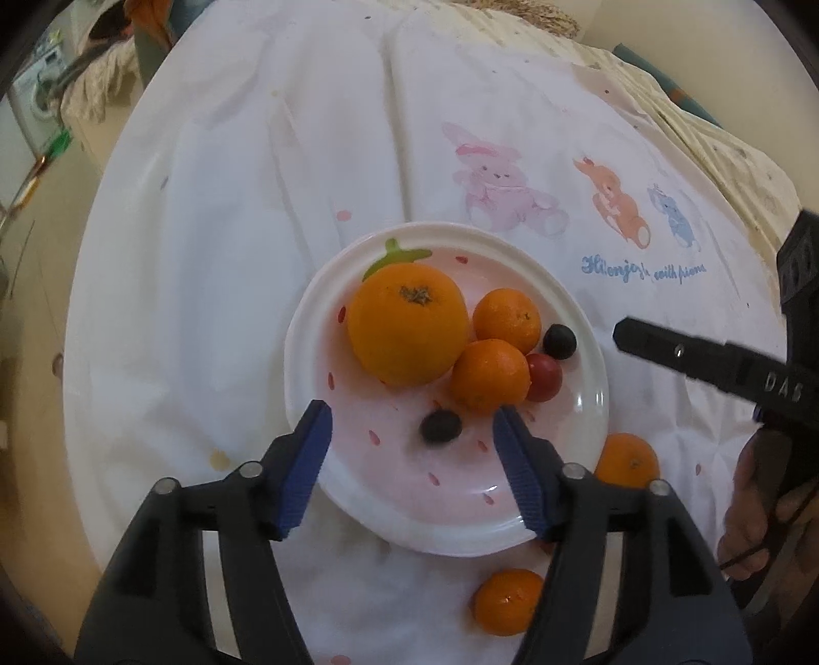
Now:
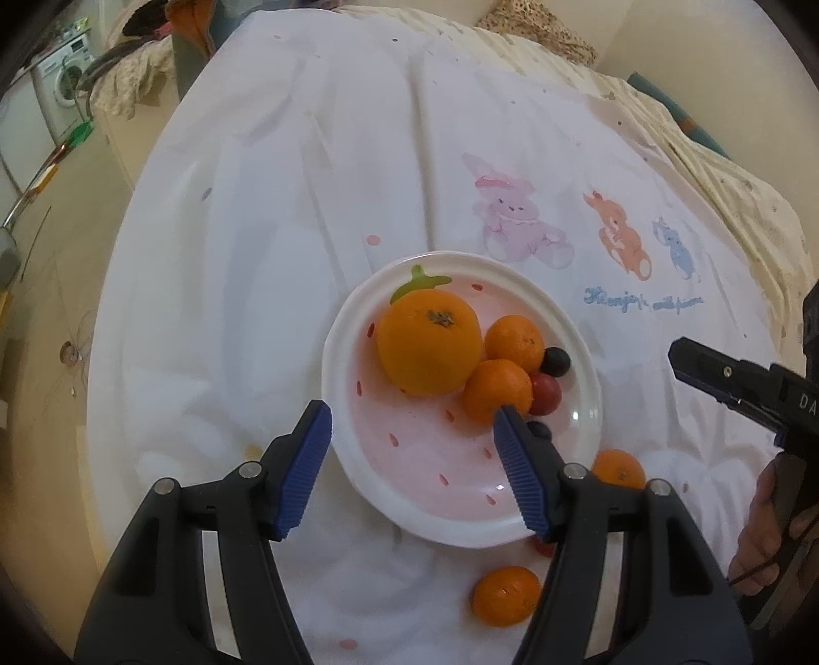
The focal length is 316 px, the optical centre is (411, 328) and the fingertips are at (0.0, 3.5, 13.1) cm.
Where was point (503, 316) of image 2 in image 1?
[492, 290]
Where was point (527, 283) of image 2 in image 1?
[518, 253]
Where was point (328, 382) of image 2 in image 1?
[292, 375]
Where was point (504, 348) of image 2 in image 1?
[496, 325]
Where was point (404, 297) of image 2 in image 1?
[377, 273]
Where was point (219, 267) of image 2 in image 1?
[176, 256]
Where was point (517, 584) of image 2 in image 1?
[520, 591]
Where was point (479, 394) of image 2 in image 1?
[469, 380]
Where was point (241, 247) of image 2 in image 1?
[200, 233]
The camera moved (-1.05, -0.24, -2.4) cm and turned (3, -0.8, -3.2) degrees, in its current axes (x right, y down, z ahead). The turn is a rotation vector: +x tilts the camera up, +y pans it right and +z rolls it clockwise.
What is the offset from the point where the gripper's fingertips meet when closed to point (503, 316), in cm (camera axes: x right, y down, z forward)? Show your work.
Same point in image 1: (492, 290)
Lens distortion: small
Without the rotation = (492, 290) rotated by (-3, 0.8, 3.2) degrees = (498, 311)
Disparity in x = 498 - 503 = -5 px, too small to triangulate
Depth ≈ 21.5 cm
Right of the camera ≈ 6.5 cm
Down from the camera ≈ -0.8 cm
From the fingertips = (right, down, depth) - fingertips = (6.5, -0.8, 21.5) - (0.0, 3.5, 13.1) = (6.5, -4.3, 8.4) cm
If I closed now, would that point be between the fingertips? no
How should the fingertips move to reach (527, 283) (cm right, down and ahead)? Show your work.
Same point in image 1: (518, 253)
Lens distortion: small
Without the rotation = (518, 253) rotated by (-3, 0.8, 3.2) degrees = (525, 276)
Disparity in y = 276 - 283 = -7 px, too small to triangulate
Depth ≈ 23.6 cm
Right of the camera ≈ 9.2 cm
Down from the camera ≈ -3.5 cm
From the fingertips = (right, down, depth) - fingertips = (9.2, -3.5, 23.6) - (0.0, 3.5, 13.1) = (9.2, -7.0, 10.5) cm
If I closed now, would that point be between the fingertips? no
